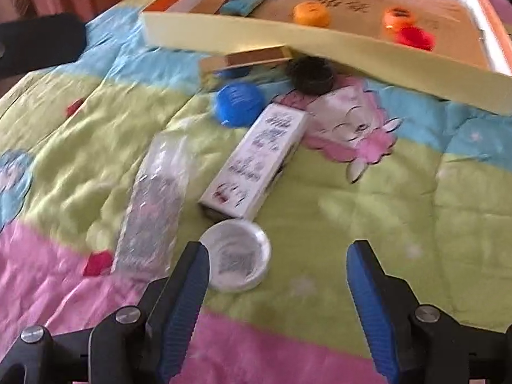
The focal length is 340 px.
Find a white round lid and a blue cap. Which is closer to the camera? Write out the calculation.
White round lid: pixel (237, 255), depth ≈ 14.4 cm
Blue cap: pixel (237, 102), depth ≈ 19.3 cm
Depths: 14.4 < 19.3
Closer: white round lid
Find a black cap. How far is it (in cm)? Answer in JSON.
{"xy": [311, 74], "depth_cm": 21.7}
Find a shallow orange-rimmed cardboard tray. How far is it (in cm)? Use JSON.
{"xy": [339, 46], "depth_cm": 21.1}
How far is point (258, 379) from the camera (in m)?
0.109
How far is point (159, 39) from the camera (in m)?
0.252
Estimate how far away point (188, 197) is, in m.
0.164
